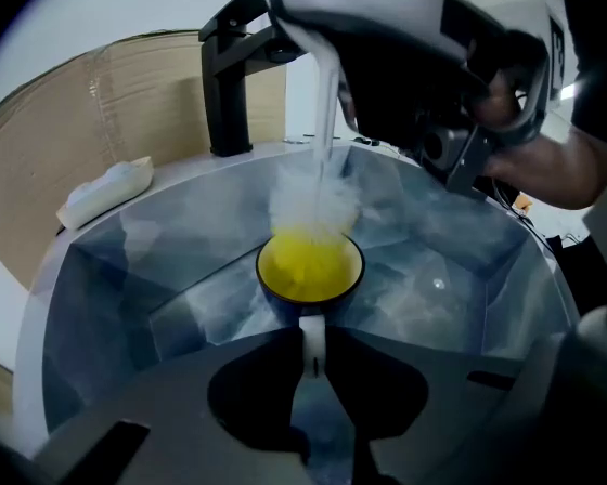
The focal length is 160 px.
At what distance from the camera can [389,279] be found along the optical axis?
0.687 ft

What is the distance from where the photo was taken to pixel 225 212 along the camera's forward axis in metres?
0.183

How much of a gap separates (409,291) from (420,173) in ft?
0.633

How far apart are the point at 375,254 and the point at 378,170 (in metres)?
0.160

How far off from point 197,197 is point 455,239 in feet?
1.246

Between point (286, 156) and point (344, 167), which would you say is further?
point (344, 167)

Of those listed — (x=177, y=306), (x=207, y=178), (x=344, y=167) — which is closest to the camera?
(x=207, y=178)

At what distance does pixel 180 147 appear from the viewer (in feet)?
0.672

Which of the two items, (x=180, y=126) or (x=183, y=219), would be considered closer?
(x=183, y=219)

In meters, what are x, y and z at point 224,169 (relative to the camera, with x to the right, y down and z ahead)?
(-0.084, -0.078, 0.157)

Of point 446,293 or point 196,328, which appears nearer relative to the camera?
point 196,328

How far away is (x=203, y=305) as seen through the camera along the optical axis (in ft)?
0.576

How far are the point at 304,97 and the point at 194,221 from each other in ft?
1.222

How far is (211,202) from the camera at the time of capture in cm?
16.5

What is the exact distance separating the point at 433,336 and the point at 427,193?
22.1 centimetres

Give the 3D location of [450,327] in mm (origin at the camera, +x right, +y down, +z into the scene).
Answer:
(186, 109, 149)

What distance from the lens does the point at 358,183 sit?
31.6 centimetres

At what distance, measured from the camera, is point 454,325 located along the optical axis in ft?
0.490

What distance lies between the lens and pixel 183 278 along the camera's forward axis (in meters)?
0.178

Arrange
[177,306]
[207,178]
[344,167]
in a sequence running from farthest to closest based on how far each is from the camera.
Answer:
[344,167] → [177,306] → [207,178]

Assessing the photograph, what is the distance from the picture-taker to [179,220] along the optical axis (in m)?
0.146

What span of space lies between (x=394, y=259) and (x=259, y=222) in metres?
0.215

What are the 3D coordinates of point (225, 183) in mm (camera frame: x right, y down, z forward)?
(-86, -65, 166)
